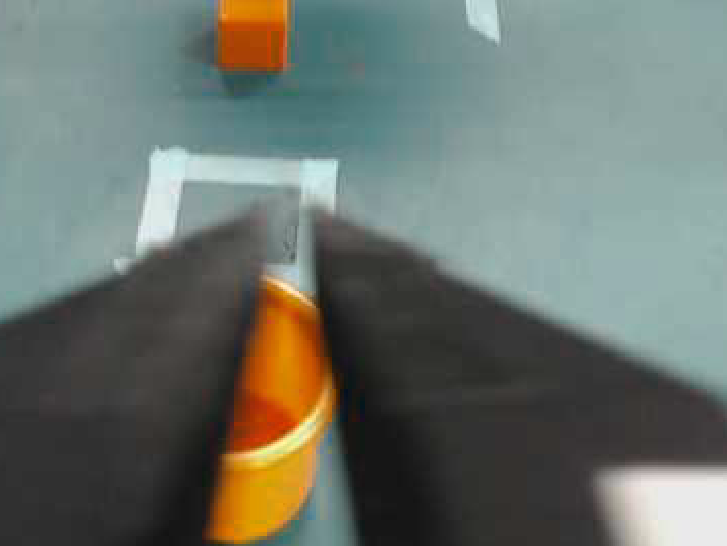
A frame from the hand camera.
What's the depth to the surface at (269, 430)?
0.373 m.

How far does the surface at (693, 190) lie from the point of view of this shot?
0.442 m.

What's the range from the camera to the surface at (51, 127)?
0.440 m.

